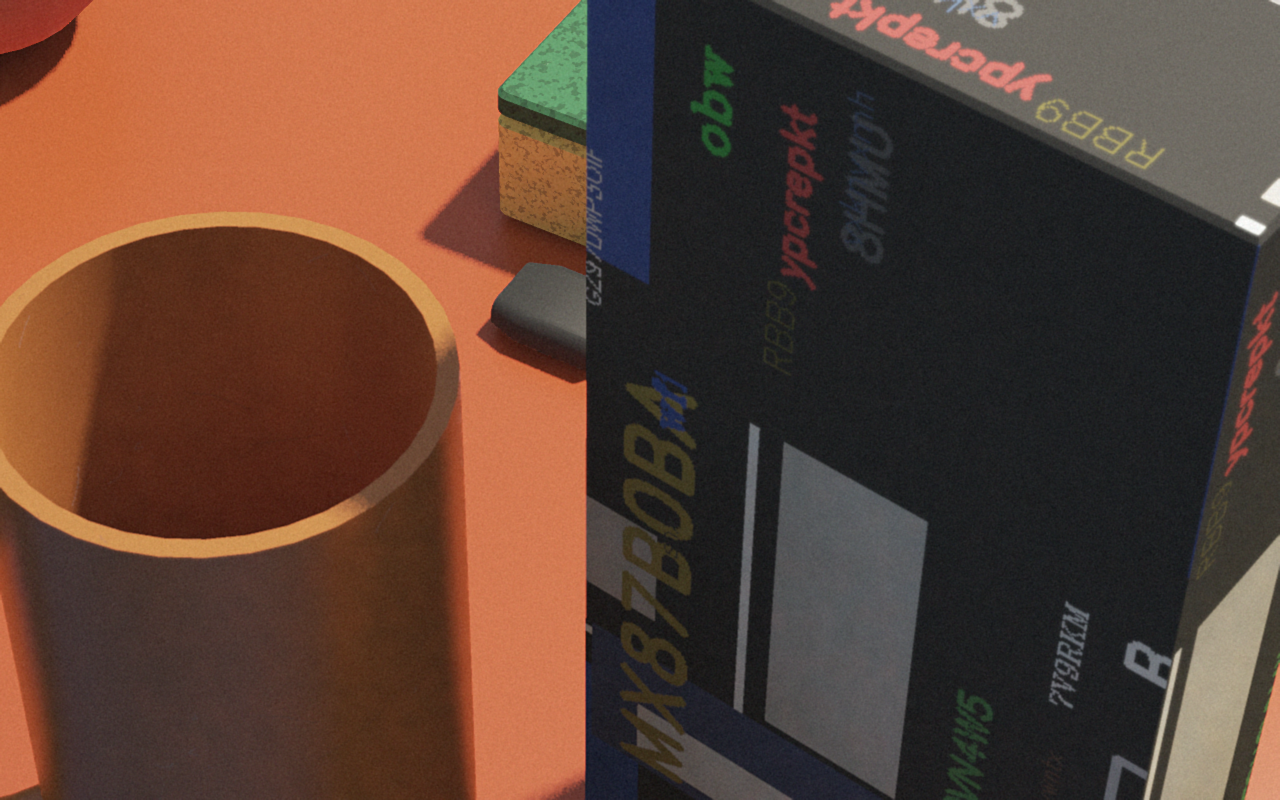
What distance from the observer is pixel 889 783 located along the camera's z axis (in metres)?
0.423

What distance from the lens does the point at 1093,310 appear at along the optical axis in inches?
13.52

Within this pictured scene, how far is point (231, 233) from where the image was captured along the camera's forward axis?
1.391ft

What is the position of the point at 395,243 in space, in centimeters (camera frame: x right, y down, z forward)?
(-4.8, -3.0, 59.1)

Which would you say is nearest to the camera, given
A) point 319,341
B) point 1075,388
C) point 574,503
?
point 1075,388

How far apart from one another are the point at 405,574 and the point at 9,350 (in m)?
0.063

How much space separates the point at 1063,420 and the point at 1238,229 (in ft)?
0.139

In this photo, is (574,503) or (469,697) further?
(574,503)

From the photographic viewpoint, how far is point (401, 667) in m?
0.412

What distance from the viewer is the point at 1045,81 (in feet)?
1.114

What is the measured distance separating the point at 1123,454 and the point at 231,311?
0.142m

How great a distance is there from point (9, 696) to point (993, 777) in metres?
0.184

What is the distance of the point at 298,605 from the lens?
0.389 meters

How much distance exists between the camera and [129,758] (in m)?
0.411

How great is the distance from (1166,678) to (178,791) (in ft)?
0.444

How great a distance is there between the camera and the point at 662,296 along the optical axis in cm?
39.3

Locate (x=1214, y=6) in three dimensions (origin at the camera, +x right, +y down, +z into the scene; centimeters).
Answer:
(6.6, -4.5, 35.0)

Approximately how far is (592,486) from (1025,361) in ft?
0.299

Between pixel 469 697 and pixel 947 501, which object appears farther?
pixel 469 697

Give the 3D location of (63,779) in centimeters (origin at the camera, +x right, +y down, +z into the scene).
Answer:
(-8.1, 5.3, 42.7)

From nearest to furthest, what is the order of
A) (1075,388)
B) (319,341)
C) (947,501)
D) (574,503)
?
(1075,388) → (947,501) → (319,341) → (574,503)

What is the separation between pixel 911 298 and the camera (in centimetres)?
36.2
